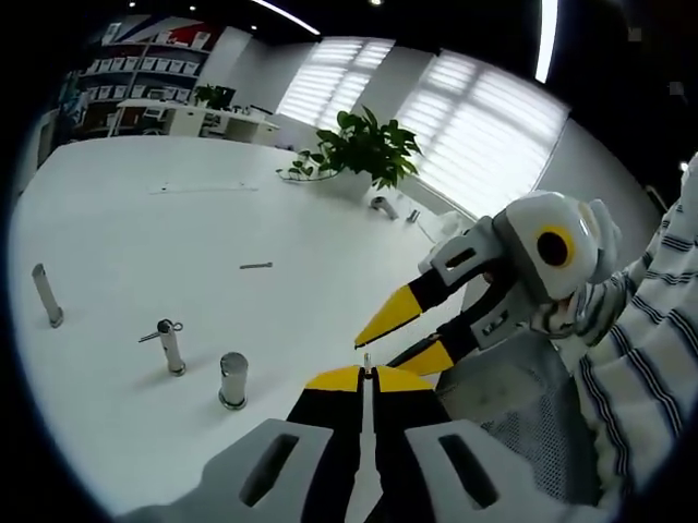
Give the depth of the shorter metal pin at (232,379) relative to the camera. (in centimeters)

12.2 centimeters

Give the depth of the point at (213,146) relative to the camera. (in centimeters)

68.0 centimeters

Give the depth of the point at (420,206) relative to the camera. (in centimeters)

174.1 centimeters

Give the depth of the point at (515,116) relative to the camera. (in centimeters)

164.5 centimeters

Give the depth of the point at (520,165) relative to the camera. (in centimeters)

178.1 centimeters

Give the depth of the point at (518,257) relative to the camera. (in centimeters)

13.6 centimeters

